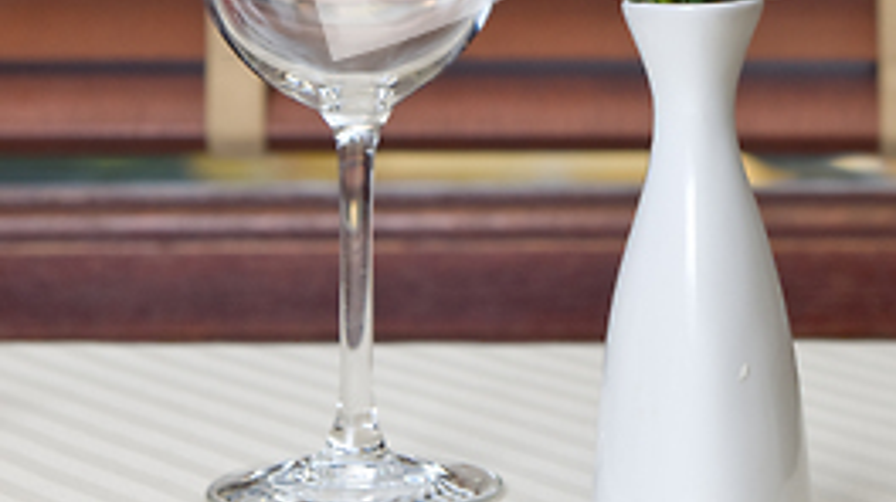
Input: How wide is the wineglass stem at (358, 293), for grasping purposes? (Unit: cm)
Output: From the image, the width of the wineglass stem at (358, 293) is estimated at 0.8 centimetres.
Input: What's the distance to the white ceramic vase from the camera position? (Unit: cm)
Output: The camera sees the white ceramic vase at a depth of 64.1 centimetres.
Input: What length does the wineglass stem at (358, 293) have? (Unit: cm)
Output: The longest visible dimension of the wineglass stem at (358, 293) is 8.2 centimetres.
